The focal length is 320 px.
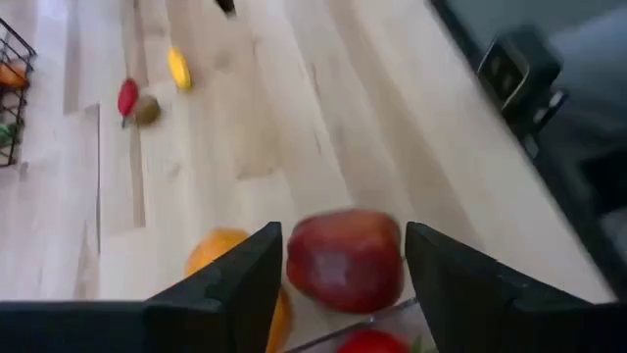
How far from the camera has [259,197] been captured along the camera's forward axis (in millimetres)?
271

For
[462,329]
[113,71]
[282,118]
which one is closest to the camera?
[462,329]

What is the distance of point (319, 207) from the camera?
25.9cm

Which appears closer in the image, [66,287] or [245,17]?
[66,287]

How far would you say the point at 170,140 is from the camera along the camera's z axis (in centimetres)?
30.7

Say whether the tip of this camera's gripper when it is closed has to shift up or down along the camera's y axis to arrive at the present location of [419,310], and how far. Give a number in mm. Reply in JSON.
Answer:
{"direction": "down", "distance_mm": 72}

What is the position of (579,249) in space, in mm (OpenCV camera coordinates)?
(184, 49, 219)

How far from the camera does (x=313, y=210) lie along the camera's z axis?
10.20 inches

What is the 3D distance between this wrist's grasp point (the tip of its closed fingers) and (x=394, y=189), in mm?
156

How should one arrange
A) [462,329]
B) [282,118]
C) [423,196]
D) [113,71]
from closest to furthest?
[462,329] < [423,196] < [282,118] < [113,71]

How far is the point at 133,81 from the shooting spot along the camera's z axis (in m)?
0.334

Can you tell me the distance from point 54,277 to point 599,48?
1.686ft

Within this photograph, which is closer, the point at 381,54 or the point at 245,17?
the point at 381,54

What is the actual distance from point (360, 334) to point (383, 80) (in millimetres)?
218

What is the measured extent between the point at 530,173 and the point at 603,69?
12.1cm

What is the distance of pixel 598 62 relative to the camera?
0.888 ft

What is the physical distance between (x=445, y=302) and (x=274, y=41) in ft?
1.050

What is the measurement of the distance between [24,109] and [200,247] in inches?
12.33

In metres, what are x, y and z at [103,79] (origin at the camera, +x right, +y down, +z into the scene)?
(-0.239, -0.111, 0.352)

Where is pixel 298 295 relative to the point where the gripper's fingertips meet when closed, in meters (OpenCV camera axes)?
(-0.024, 0.067, 0.126)

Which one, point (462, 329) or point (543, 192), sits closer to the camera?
point (462, 329)

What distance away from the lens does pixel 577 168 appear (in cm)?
23.9

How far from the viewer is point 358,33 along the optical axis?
0.322 m

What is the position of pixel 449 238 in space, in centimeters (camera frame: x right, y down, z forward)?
(3.8, 1.7, 9.1)

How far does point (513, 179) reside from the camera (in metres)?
0.244

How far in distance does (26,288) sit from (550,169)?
442 millimetres

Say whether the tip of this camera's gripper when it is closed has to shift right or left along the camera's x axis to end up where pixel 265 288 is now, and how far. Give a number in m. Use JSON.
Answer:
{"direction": "left", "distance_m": 0.023}
